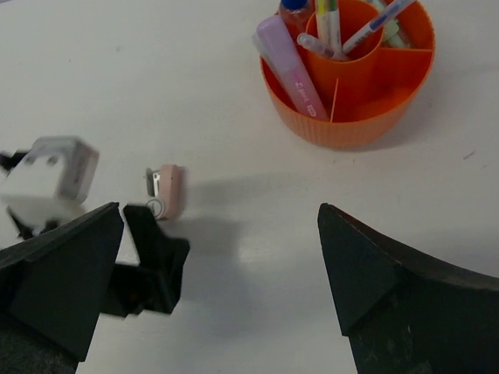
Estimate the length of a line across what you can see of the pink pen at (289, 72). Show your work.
Physical size ≈ 2.4 cm
Opposite edges: (278, 78), (303, 66)
Size in pixels = √((303 - 278)² + (78 - 66)²) = 28 px
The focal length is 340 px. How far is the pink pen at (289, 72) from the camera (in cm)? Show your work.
Depth = focal length · physical size / size in pixels = 340 · 2.4 / 28 = 29.1 cm
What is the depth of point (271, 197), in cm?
38.2
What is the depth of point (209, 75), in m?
0.439
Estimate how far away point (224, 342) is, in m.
0.357
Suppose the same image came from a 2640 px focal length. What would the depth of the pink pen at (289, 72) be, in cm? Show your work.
Depth = focal length · physical size / size in pixels = 2640 · 2.4 / 28 = 226.3 cm
